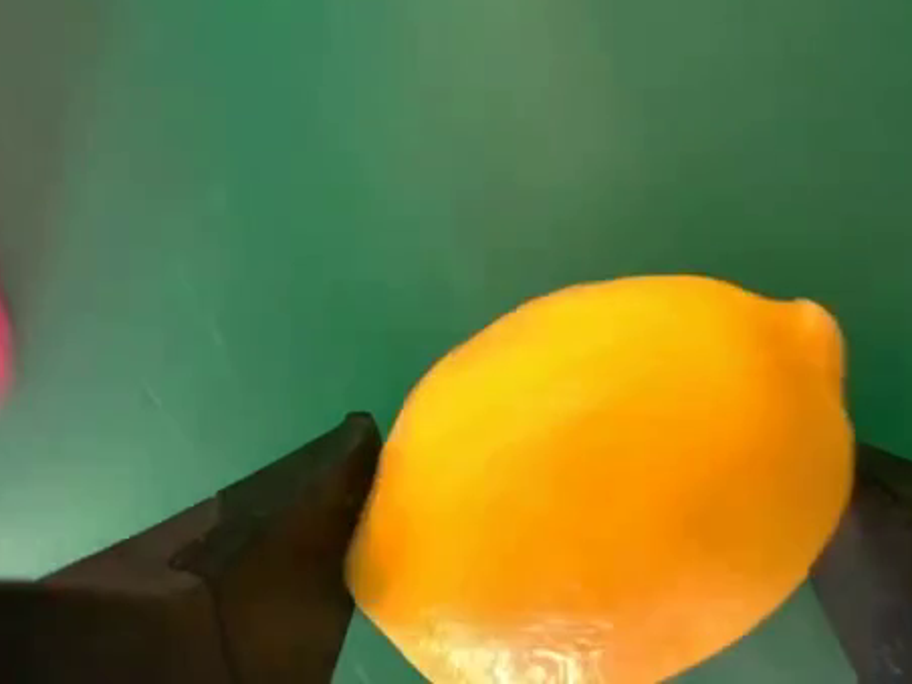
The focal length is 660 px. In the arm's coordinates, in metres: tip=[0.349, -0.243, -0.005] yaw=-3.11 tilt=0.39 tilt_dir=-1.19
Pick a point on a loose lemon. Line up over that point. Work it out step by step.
Loose lemon: pixel (610, 471)
Spot straight below the gripper: (582, 441)
Offset right in the image: about 0.005 m
Offset up in the image: about 0.003 m
Image right, in the arm's axes = (cos(yaw), sin(yaw)) = (cos(-3.11), sin(-3.11)) = (-1.000, -0.032)
Image up, in the arm's axes = (-sin(yaw), cos(yaw)) = (0.032, -1.000)
Move = offset right * image right + offset up * image up = 0.005 * (-1.000, -0.032) + 0.003 * (0.032, -1.000) = (-0.005, -0.003) m
New position = tip + move = (0.349, -0.243) + (-0.005, -0.003) = (0.344, -0.246) m
Distance to move = sqrt((-0.005)^2 + (-0.003)^2) = 0.006 m
Lined up before the move (within 0.02 m)? 0.006 < 0.02, so yes
